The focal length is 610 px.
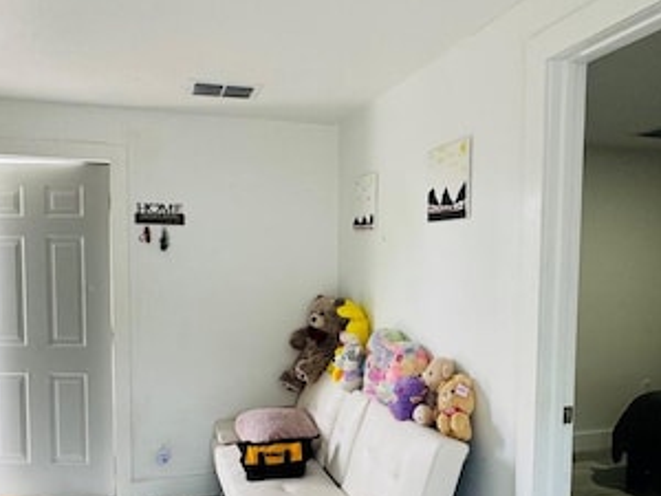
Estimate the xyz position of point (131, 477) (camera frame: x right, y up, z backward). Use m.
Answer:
(-1.18, -1.36, -3.44)

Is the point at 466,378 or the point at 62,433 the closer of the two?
the point at 466,378

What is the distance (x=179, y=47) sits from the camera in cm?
249

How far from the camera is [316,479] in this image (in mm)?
2783

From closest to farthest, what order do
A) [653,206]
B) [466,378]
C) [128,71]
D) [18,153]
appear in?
[466,378], [128,71], [18,153], [653,206]

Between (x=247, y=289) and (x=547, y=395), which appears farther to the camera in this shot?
(x=247, y=289)

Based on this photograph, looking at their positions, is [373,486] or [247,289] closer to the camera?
[373,486]

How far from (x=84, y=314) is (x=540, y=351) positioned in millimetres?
2652

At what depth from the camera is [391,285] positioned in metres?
3.09

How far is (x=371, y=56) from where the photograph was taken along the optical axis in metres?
2.63

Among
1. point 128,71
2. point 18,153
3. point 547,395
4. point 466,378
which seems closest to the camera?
point 547,395

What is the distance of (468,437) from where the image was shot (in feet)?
7.39

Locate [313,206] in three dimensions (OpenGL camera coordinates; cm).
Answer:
(-11, 24, -383)

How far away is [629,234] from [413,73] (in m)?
2.86

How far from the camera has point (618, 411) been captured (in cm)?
480

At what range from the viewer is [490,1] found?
6.90ft

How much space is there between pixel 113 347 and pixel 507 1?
2684mm

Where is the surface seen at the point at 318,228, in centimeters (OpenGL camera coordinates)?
(-8, 11, -384)

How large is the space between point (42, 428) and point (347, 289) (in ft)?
6.56

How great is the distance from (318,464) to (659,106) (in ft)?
8.97

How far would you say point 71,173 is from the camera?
11.5 feet

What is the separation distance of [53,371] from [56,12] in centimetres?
217

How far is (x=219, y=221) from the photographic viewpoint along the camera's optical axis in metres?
3.64
